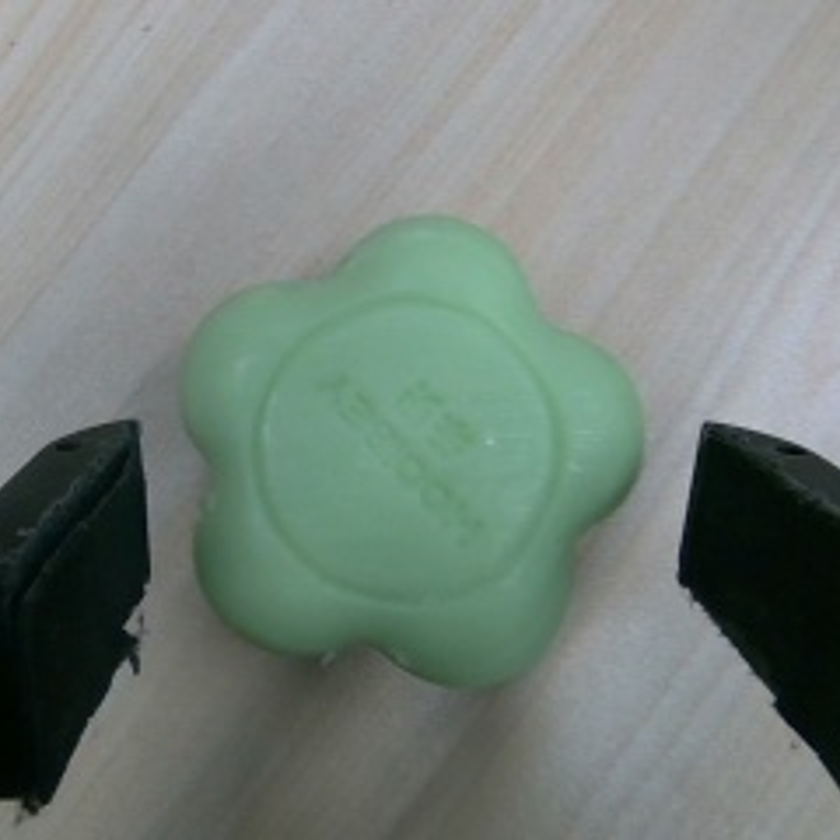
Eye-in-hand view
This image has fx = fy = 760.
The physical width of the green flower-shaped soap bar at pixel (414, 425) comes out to 2.4 inches.
